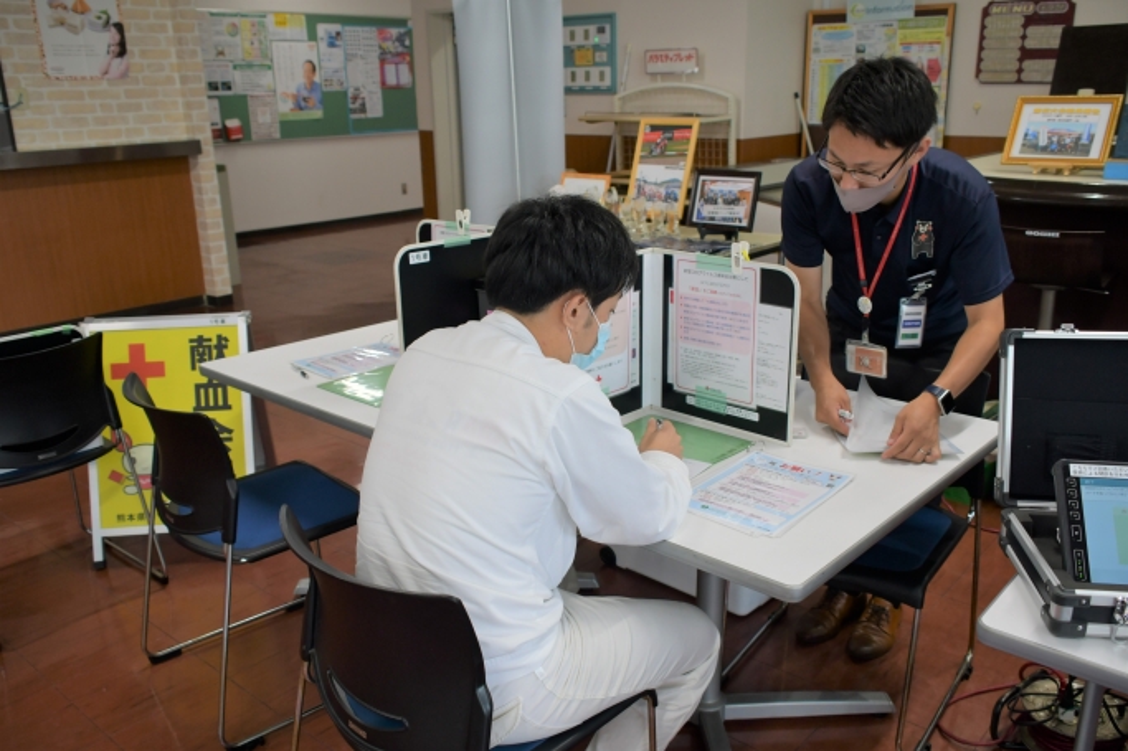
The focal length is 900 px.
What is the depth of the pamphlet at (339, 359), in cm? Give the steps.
Endpoints: (301, 374), (400, 351)
Actual size ≈ 28.8 cm
Apparent size = √((400 − 301)² + (374 − 351)²) = 102 px
Distance from the camera = focal length × actual size / apparent size = 900 × 28.8 / 102 = 254.1 cm
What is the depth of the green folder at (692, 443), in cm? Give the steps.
Endpoints: (626, 424), (739, 452)
Actual size ≈ 25.2 cm
Apparent size = √((739 − 626)² + (452 − 424)²) = 116 px
Distance from the camera = focal length × actual size / apparent size = 900 × 25.2 / 116 = 195.5 cm
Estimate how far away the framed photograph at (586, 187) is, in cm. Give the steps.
Endpoints: (561, 176), (608, 189)
Actual size ≈ 19.7 cm
Apparent size = √((608 − 561)² + (189 − 176)²) = 49 px
Distance from the camera = focal length × actual size / apparent size = 900 × 19.7 / 49 = 361.8 cm
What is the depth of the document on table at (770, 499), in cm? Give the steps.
Endpoints: (690, 509), (852, 477)
Actual size ≈ 30.9 cm
Apparent size = √((852 − 690)² + (509 − 477)²) = 165 px
Distance from the camera = focal length × actual size / apparent size = 900 × 30.9 / 165 = 168.5 cm
